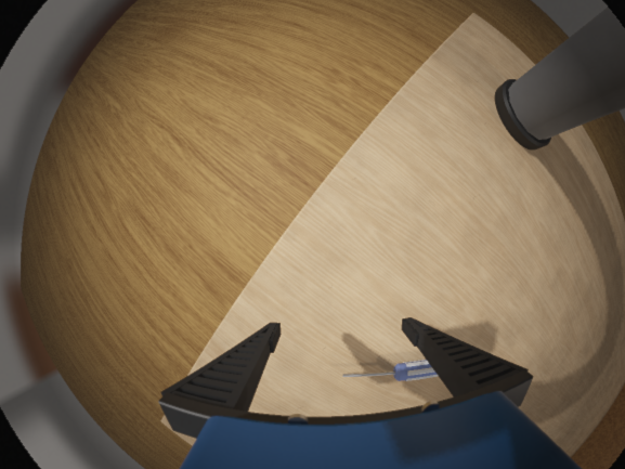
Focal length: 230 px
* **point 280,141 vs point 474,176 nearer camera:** Point 474,176.
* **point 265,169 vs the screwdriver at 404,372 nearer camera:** The screwdriver at 404,372.
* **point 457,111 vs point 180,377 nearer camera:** Point 457,111.
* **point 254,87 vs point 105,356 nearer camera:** Point 254,87.
